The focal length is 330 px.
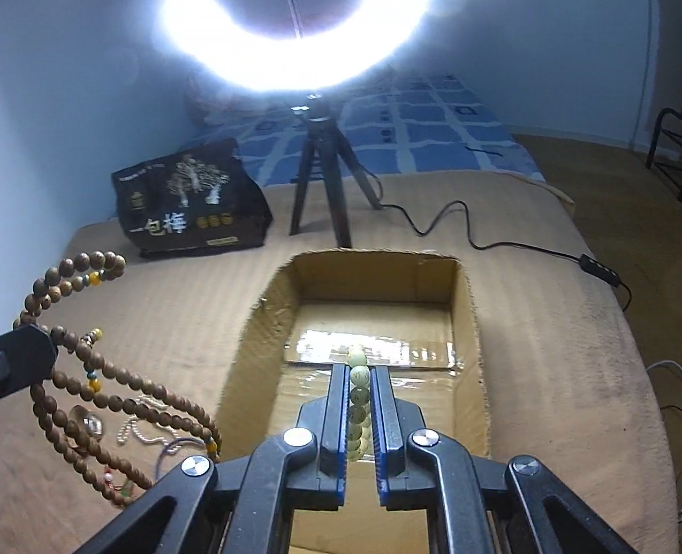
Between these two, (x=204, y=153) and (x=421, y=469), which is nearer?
(x=421, y=469)

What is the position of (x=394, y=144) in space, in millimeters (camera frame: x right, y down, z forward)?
(112, -283, 660)

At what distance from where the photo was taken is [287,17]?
241mm

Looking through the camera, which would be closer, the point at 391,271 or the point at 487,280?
the point at 391,271

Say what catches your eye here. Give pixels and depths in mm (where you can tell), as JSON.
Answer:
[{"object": "bed", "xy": [538, 343], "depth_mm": 271}, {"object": "open cardboard box", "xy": [466, 321], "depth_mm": 250}, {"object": "pale green bead bracelet", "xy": [357, 380]}]

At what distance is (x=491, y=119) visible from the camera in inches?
29.39

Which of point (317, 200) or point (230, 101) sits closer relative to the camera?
point (317, 200)

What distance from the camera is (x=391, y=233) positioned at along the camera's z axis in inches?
16.64

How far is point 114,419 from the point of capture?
27.6 cm

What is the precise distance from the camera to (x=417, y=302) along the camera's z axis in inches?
12.72

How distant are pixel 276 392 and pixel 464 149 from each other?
22.84 inches

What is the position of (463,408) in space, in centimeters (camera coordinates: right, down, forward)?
(9.1, 9.7, 22.0)

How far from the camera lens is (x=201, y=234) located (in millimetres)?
432

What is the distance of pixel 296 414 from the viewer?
260 millimetres

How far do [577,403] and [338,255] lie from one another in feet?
0.860

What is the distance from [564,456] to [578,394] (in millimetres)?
61

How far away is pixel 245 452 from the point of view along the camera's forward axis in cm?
21.9

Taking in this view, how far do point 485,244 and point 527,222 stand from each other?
0.298 feet
